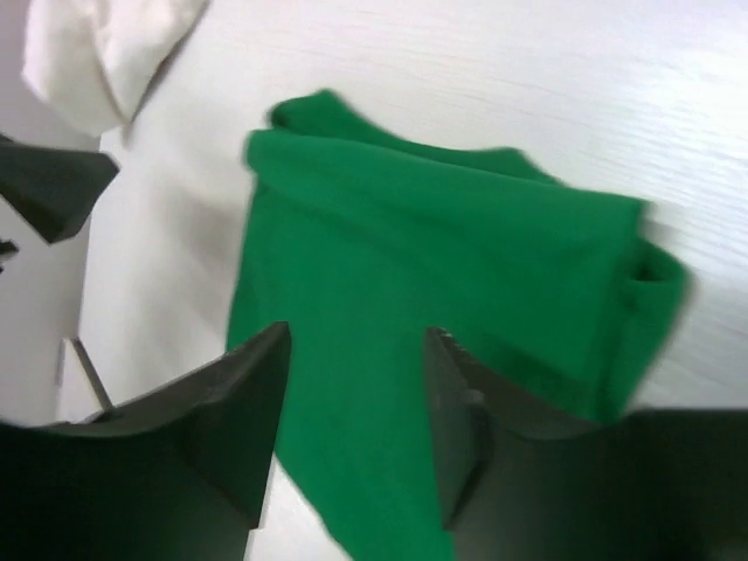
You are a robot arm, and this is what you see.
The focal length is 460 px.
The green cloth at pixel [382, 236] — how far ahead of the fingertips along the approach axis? 87 millimetres
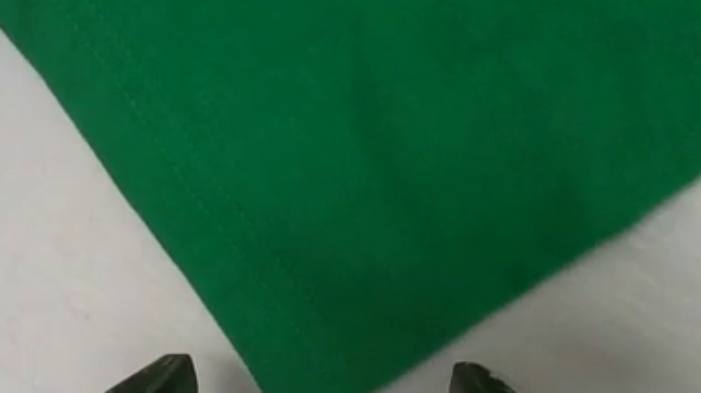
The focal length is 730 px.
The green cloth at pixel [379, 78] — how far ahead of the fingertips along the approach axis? 43 millimetres
